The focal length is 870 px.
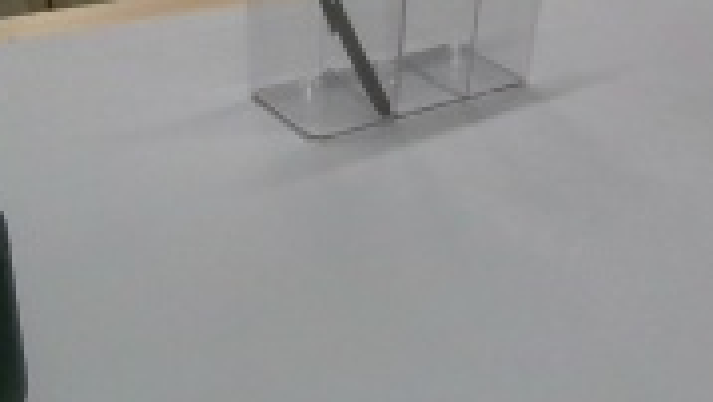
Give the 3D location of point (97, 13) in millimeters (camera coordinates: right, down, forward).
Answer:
(-163, -118, 538)

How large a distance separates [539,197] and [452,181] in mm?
34

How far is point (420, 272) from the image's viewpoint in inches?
11.30

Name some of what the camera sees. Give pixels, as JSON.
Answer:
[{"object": "clear divided holder", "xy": [404, 9]}]

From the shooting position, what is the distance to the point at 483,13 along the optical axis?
0.380 metres

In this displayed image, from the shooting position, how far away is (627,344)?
0.261m

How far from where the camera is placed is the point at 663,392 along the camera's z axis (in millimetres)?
244

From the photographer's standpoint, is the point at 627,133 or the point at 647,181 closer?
the point at 647,181

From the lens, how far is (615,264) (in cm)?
29.5

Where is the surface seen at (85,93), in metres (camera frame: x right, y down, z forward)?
(-0.124, -0.049, 0.392)

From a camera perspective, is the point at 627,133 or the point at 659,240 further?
the point at 627,133

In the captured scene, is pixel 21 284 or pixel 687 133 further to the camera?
pixel 687 133

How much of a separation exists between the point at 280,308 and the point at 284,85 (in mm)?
129

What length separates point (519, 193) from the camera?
33.3 cm

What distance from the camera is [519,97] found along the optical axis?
409mm

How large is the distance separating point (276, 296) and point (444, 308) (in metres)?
0.053

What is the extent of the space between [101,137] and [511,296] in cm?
18.4

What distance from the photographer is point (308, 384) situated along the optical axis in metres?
0.241
